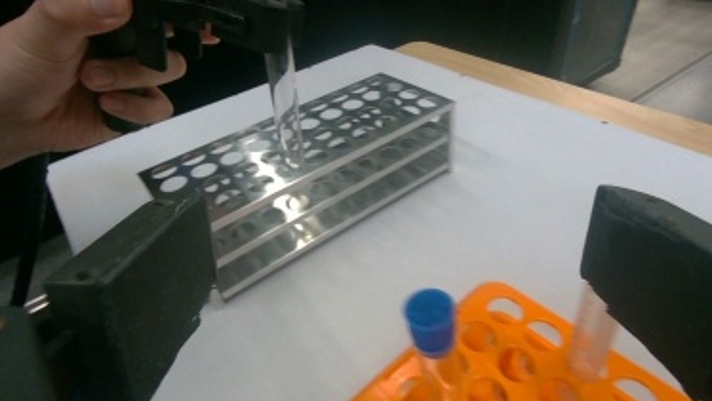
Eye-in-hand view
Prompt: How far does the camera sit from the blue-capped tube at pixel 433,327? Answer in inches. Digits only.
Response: 4.9

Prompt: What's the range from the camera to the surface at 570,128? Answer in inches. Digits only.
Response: 17.1

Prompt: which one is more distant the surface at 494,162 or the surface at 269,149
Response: surface at 494,162

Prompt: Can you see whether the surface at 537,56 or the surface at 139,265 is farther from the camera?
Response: surface at 537,56

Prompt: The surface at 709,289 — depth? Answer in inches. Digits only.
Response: 2.4

